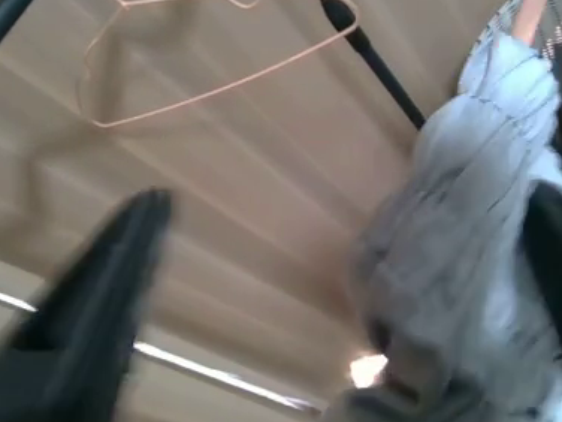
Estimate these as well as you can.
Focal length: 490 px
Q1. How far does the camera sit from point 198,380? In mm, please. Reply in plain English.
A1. 899 mm or so.

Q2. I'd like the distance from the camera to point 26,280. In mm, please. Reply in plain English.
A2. Point 26,280 sits about 657 mm away.

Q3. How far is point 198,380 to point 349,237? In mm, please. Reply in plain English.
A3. Best guess: 427 mm.

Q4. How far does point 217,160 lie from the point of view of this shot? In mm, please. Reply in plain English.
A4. The depth is 825 mm.

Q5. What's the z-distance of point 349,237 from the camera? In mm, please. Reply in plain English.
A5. Close to 1064 mm.

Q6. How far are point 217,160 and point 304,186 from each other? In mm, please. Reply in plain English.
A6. About 202 mm.

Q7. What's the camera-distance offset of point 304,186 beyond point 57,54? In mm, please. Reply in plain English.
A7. Roughly 320 mm farther from the camera.

